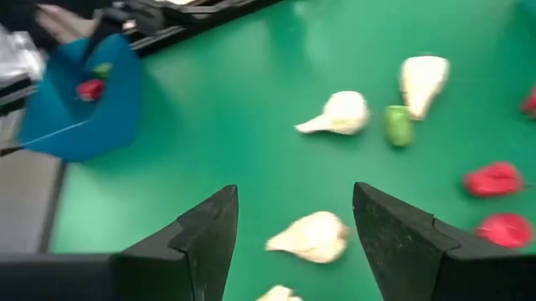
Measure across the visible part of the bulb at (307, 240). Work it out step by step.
Actual size: about 3.8 cm
Opposite edges: (302, 259), (315, 212)
Size in pixels = sqrt((315 - 302)^2 + (259 - 212)^2) = 49 px
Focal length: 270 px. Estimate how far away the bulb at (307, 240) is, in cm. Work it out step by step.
Distance from the camera = focal length * actual size / size in pixels = 270 * 3.8 / 49 = 20.9 cm
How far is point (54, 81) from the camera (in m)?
0.398
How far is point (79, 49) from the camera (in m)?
0.417
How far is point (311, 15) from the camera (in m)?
0.390
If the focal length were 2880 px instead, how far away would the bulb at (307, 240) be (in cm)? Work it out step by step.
Distance from the camera = focal length * actual size / size in pixels = 2880 * 3.8 / 49 = 223.3 cm
